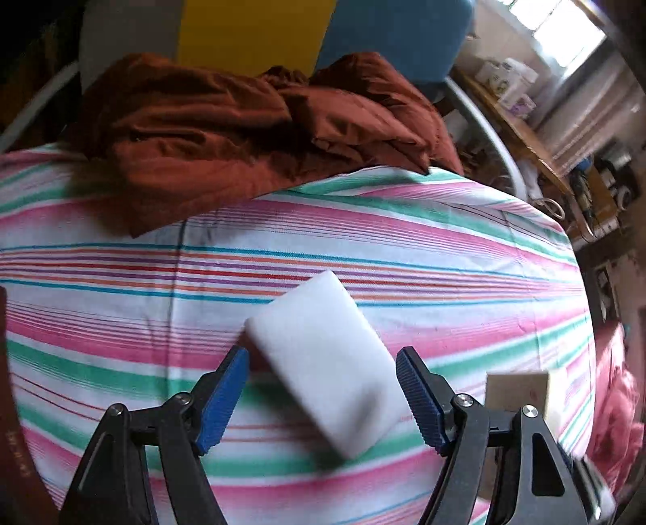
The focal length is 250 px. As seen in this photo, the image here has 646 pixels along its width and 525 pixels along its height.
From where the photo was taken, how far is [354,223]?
0.579 feet

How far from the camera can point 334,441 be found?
11.1 cm

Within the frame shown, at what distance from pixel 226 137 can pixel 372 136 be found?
10.2 centimetres

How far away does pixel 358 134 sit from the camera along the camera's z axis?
152mm

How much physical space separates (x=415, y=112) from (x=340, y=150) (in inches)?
10.30

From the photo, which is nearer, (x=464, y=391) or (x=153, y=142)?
(x=153, y=142)

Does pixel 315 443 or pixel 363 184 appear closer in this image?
pixel 315 443

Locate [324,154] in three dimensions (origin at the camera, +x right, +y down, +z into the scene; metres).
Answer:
(0.002, -0.091, 0.160)

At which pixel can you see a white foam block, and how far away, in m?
(323, 363), 0.121 m

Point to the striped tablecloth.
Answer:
[444, 250]

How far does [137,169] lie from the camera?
3.93 inches

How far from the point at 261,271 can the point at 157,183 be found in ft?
0.269

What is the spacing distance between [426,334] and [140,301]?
19.0cm

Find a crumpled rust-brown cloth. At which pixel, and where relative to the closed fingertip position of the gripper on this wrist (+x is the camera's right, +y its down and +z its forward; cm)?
(242,133), offset (-5.4, -13.5, 0.9)

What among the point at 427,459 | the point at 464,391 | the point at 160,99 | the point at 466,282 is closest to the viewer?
the point at 160,99

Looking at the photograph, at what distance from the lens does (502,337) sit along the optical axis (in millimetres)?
192

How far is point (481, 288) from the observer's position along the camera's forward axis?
0.200 m

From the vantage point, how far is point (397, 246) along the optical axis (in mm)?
183

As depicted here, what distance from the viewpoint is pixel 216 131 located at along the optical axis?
126 millimetres

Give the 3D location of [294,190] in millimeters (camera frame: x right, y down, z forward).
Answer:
(-20, -66, 170)
